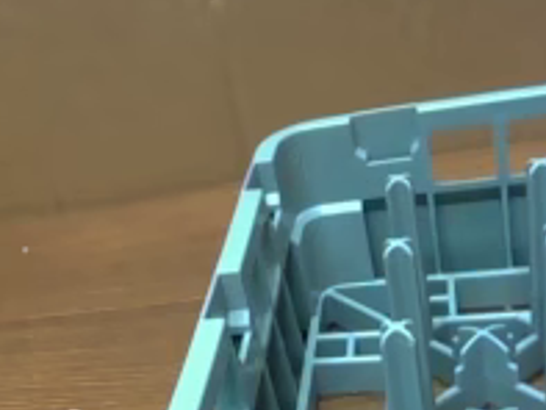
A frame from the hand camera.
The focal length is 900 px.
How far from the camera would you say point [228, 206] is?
It's roughly 611 millimetres from the lens.
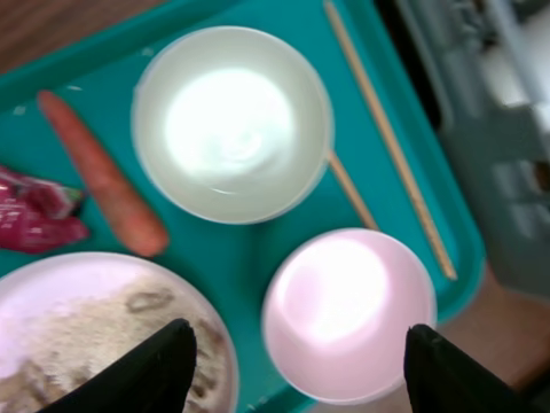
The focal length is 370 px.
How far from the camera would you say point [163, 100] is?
It's roughly 236 millimetres from the lens.
